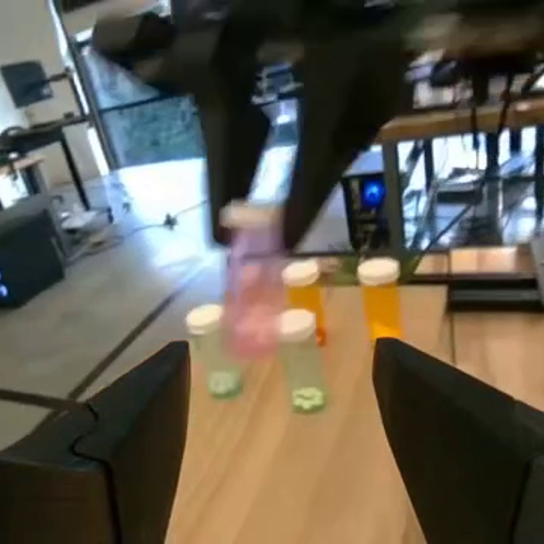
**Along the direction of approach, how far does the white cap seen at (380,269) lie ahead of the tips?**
To be level with the white cap seen at (380,269), the gripper must still advance 21.2 cm.

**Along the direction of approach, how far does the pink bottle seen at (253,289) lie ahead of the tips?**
To be level with the pink bottle seen at (253,289), the gripper must still advance 8.9 cm.

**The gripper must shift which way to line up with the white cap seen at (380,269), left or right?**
From the hand's current position, the white cap seen at (380,269) is to the right.

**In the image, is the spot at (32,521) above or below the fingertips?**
The spot at (32,521) appears below the fingertips in the image.

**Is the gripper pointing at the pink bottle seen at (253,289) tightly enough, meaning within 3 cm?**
yes

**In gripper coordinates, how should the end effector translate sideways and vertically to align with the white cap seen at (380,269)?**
The sideways and vertical offset from the gripper's axis to the white cap seen at (380,269) is 8.5 cm right and 5.1 cm down.

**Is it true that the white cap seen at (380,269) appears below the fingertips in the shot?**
No.

